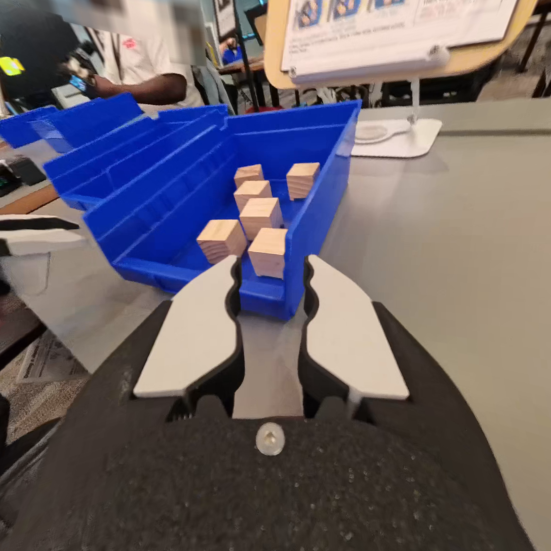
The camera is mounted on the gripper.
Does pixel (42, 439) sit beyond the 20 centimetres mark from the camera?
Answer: yes
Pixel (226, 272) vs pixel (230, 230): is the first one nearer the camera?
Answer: yes
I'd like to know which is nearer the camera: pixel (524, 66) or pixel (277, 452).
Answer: Pixel (277, 452) is in front.
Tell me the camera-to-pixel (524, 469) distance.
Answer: Roughly 12.9 centimetres.
